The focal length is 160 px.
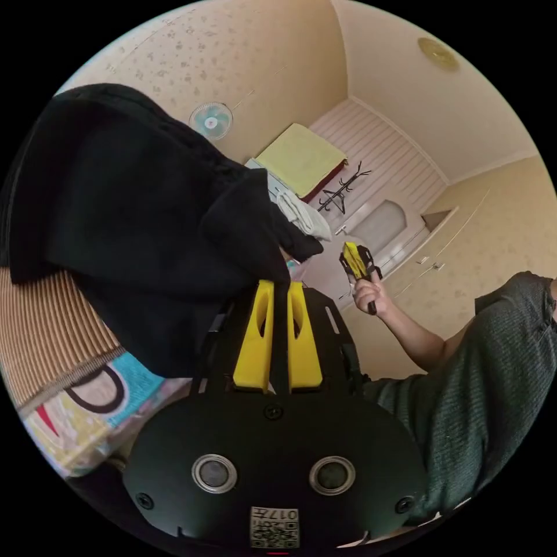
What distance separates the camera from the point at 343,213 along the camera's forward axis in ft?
7.277

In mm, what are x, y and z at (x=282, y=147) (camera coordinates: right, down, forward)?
(10, -2001, 1897)

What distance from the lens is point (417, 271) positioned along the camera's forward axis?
3.566ft

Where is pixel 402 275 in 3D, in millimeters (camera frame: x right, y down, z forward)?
(1112, -72, 1253)

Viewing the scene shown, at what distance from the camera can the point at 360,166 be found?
202.0 cm

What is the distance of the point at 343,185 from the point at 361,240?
0.878 m

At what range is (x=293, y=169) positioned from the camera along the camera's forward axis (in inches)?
77.25

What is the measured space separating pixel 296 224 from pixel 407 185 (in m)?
2.655

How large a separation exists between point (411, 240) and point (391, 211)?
582 millimetres

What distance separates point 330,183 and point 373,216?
0.845 metres

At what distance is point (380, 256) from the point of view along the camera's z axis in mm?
2317

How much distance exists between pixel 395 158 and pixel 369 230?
57.04 inches

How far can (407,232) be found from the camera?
6.884 ft

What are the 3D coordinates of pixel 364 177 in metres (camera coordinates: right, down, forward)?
(1.298, -1.673, 2.052)

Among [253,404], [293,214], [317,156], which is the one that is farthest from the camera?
[317,156]

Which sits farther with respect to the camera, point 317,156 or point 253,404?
point 317,156

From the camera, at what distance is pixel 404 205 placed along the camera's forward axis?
79.11 inches

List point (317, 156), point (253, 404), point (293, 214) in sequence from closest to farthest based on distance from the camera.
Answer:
point (253, 404) → point (293, 214) → point (317, 156)

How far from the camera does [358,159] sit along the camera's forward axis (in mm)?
2003

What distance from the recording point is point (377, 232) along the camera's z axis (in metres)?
2.229

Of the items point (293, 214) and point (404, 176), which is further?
point (404, 176)

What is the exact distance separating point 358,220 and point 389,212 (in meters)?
0.565

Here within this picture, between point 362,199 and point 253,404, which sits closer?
point 253,404
